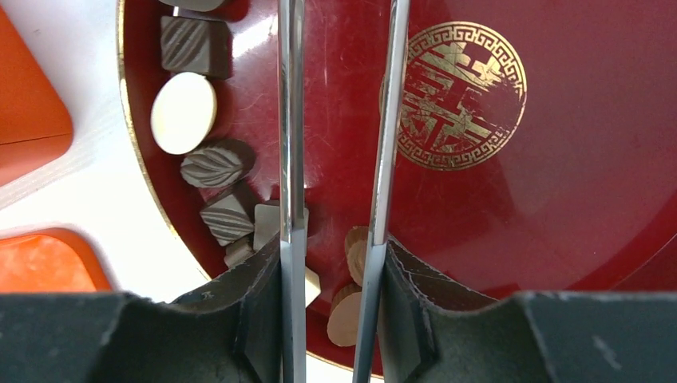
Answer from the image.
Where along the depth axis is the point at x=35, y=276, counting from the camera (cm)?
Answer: 21.2 cm
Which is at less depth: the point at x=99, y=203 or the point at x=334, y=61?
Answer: the point at x=334, y=61
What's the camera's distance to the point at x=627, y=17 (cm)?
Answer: 15.1 cm
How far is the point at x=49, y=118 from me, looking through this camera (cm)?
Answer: 17.2 cm
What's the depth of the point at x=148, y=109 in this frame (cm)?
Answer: 16.1 cm
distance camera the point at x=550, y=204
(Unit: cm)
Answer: 17.9 cm
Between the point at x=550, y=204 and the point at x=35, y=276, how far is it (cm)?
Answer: 30.4 cm
